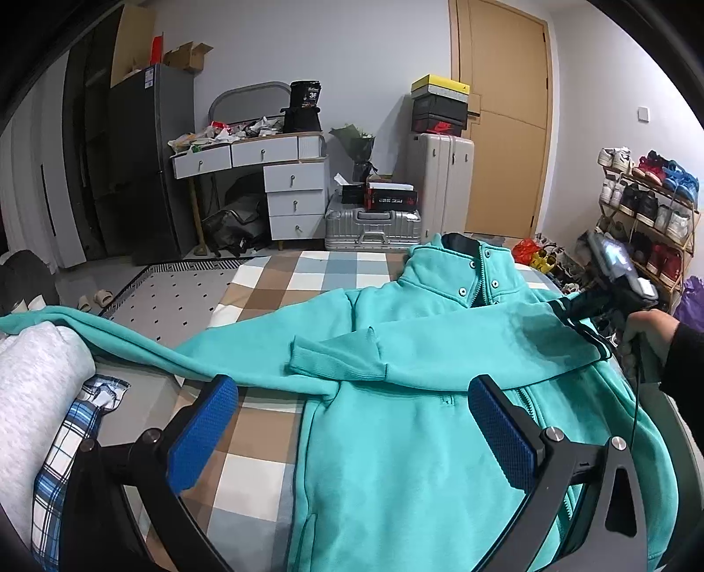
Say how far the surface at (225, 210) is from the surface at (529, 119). The real-world distance between the surface at (225, 210) and the surface at (529, 119) is approximately 2226 millimetres.
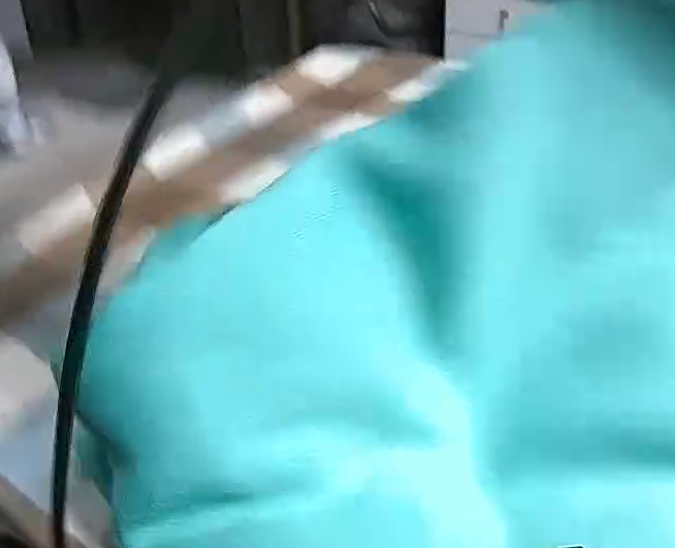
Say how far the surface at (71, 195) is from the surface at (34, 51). The real-world distance between the surface at (71, 195) and the surface at (34, 51) is approximately 2437 millimetres.
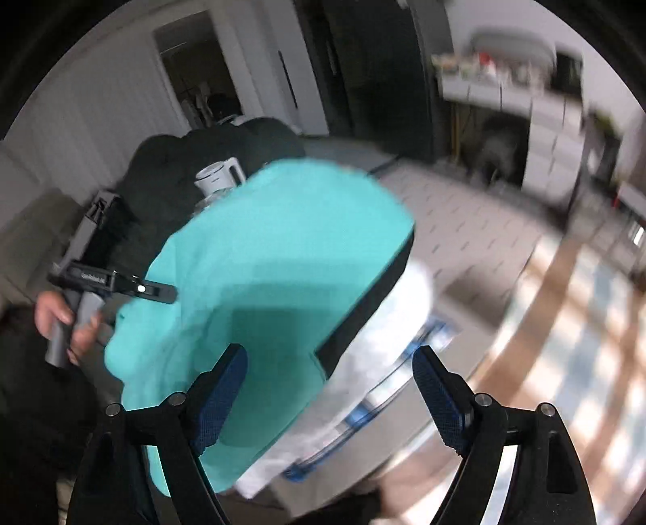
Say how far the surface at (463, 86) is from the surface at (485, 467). The real-world distance between the surface at (463, 86) and the surface at (485, 467) is approximately 1583 millimetres.
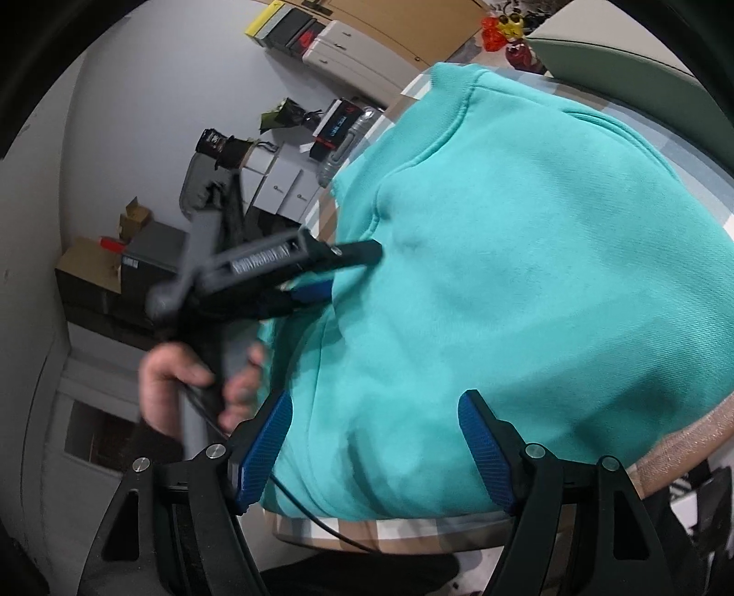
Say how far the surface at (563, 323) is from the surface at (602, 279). The real-world distance between the surface at (563, 323) and the surface at (602, 279) is approximately 24 millimetres.
